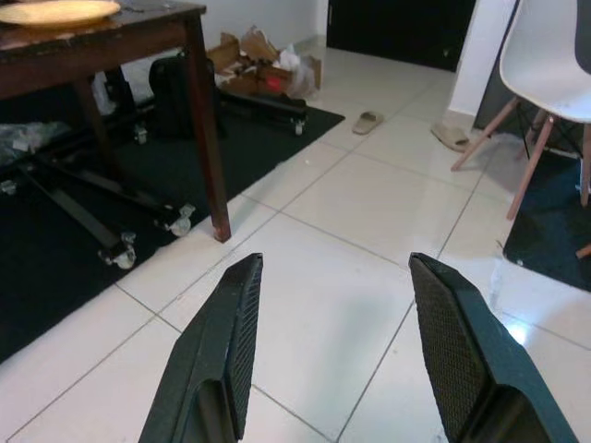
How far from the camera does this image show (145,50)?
0.728 metres

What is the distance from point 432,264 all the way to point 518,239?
4.094 ft

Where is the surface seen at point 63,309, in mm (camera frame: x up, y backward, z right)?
(-237, -950, -591)

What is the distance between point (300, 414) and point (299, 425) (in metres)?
0.022

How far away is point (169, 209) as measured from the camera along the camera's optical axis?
108.1cm

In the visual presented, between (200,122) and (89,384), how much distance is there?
641 mm

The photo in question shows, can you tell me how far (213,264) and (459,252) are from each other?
729 mm

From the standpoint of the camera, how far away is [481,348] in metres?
0.069

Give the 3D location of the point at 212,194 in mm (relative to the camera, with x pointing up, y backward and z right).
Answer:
(61, -1032, -227)

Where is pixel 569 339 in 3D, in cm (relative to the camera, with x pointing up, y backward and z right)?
(-29.5, -89.8, 65.8)

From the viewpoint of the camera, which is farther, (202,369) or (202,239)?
(202,239)

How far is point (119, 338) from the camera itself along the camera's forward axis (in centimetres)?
89.9

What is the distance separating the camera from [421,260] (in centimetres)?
10.4

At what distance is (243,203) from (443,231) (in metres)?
0.671

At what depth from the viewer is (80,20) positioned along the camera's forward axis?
2.055ft

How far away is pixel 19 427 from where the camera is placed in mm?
751

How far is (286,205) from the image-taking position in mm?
1301

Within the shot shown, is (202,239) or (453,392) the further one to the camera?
(202,239)

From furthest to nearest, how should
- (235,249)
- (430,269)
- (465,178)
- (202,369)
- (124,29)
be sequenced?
(465,178)
(235,249)
(124,29)
(430,269)
(202,369)

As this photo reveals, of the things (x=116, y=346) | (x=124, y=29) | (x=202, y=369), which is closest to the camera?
(x=202, y=369)

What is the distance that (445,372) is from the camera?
8.1 cm

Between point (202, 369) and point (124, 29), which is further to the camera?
point (124, 29)

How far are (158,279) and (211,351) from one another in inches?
41.24
